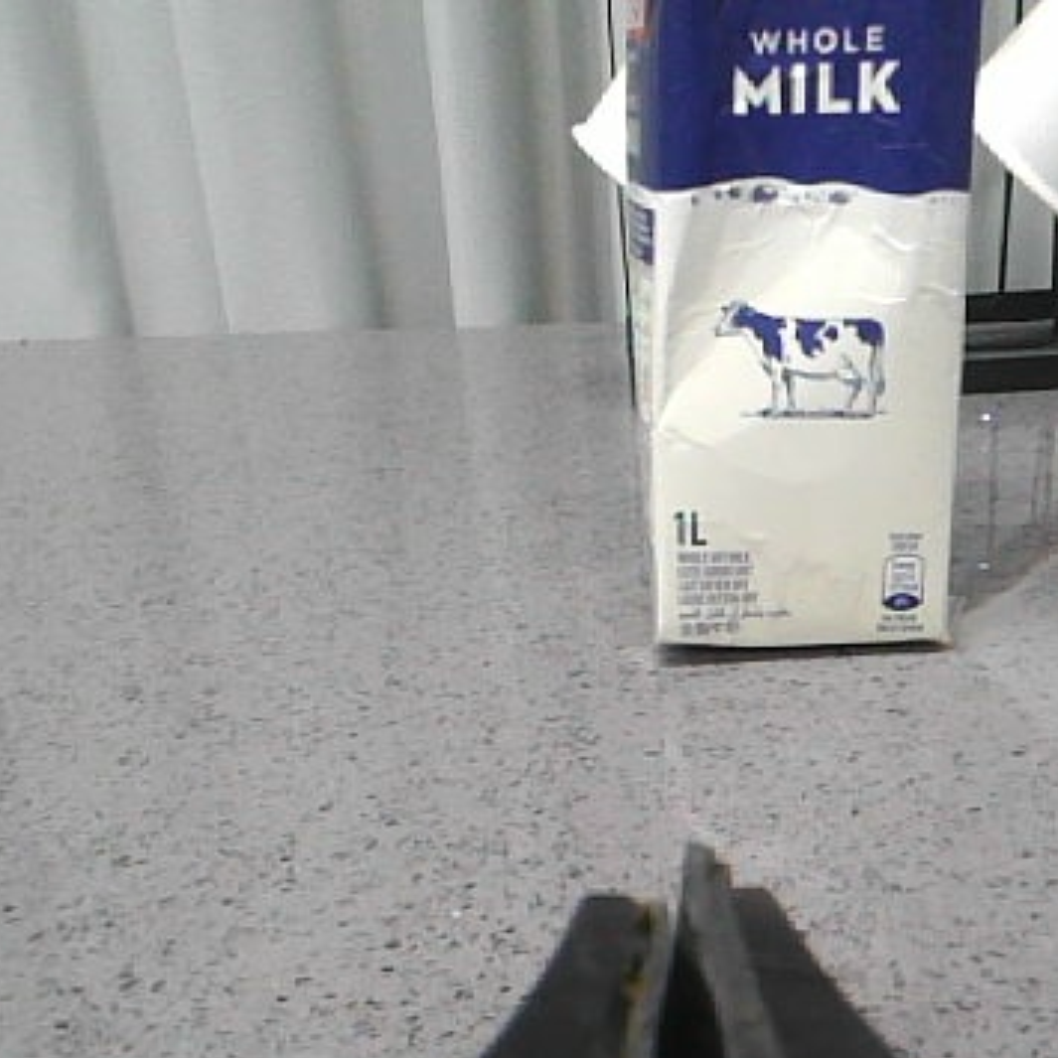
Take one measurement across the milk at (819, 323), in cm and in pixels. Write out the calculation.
Actual span ~ 7.3 cm
Edges: (636, 323), (961, 323)
Span in the image = 961 - 636 = 325 px
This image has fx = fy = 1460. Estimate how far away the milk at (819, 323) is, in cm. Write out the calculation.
Depth = focal length * actual span / span in the image = 1460 * 7.3 / 325 = 32.8 cm
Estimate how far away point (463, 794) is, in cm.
31.1
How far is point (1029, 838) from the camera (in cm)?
28.2
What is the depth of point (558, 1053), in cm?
8.9
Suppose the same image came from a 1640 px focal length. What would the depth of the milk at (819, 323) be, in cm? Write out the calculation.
Depth = focal length * actual span / span in the image = 1640 * 7.3 / 325 = 36.8 cm
